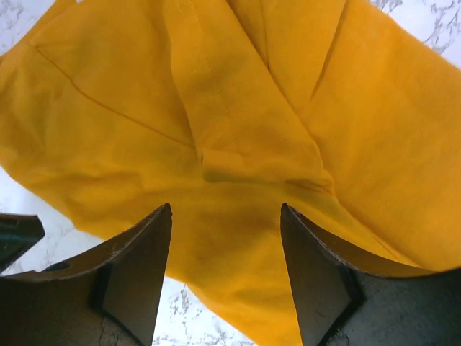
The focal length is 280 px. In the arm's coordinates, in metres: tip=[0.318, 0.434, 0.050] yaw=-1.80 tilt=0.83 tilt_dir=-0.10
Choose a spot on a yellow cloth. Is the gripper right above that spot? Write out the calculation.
Yellow cloth: at (226, 111)
Where the gripper would land: (230, 206)
Offset right in the picture ≈ 0.002 m
Offset up in the picture ≈ 0.053 m
Picture right, in the arm's axes = (cos(yaw), sin(yaw)) = (cos(-1.80), sin(-1.80)) = (-0.227, -0.974)
Picture up, in the arm's axes = (-sin(yaw), cos(yaw)) = (0.974, -0.227)
Move = offset right × picture right + offset up × picture up = 0.002 × (-0.227, -0.974) + 0.053 × (0.974, -0.227) = (0.051, -0.014) m
Target = tip + move = (0.318, 0.434) + (0.051, -0.014) = (0.369, 0.420) m
Distance to move = √(0.051² + (-0.014)²) = 0.053 m
Lined up (within 0.02 m)? 0.053 ≥ 0.02, so no
